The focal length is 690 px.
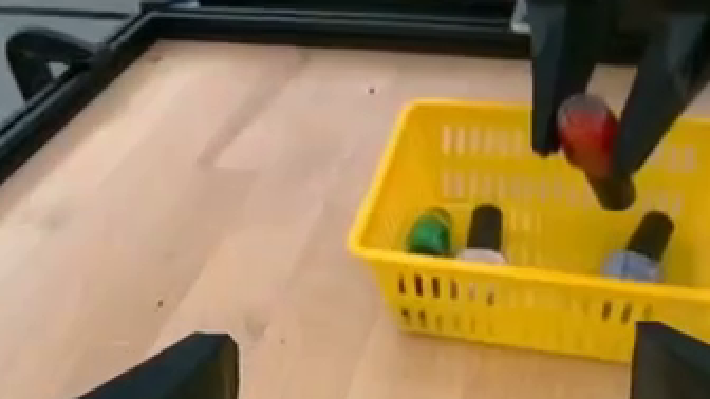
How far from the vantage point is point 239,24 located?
52.6 centimetres

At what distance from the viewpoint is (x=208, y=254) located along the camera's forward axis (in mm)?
347

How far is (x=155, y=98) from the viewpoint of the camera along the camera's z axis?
1.566 feet

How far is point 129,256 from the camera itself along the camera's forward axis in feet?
1.153

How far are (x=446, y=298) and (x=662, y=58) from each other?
114 mm

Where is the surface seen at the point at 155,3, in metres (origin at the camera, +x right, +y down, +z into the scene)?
(-0.159, -0.156, 0.554)

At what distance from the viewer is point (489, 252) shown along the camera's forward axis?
28.7 cm

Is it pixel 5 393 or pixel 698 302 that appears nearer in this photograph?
pixel 698 302

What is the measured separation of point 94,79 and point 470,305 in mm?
343

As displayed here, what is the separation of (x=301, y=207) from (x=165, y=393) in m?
0.292

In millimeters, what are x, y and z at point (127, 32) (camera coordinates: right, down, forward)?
(-172, -126, 527)

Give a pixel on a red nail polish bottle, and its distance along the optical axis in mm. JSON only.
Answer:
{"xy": [592, 150], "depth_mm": 232}

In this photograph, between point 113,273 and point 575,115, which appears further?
point 113,273

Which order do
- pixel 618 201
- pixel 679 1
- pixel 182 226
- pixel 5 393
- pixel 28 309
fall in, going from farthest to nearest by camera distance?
pixel 182 226
pixel 28 309
pixel 5 393
pixel 618 201
pixel 679 1

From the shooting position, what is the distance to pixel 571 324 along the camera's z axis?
253mm

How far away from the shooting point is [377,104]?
1.454 ft

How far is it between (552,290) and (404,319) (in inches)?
2.72

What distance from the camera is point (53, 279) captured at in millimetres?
344
